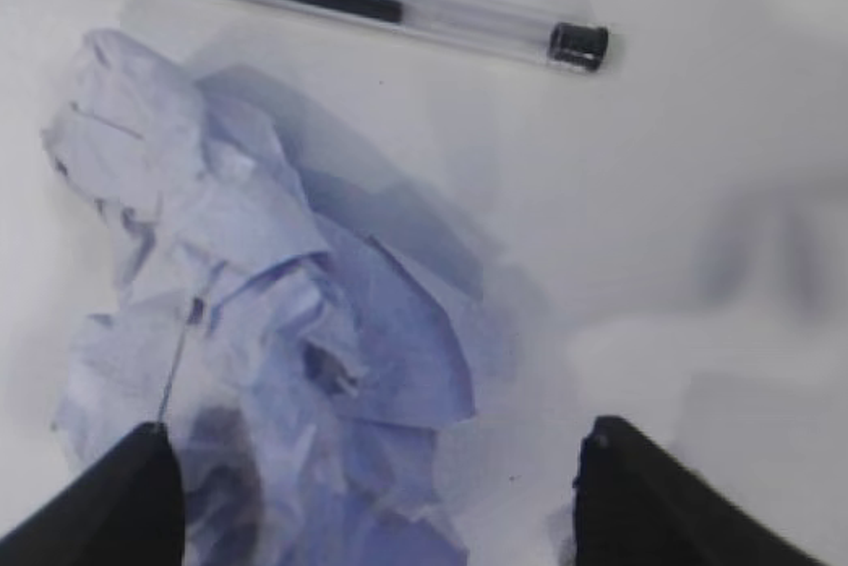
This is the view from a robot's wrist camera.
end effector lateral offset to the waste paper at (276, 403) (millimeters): left: 13
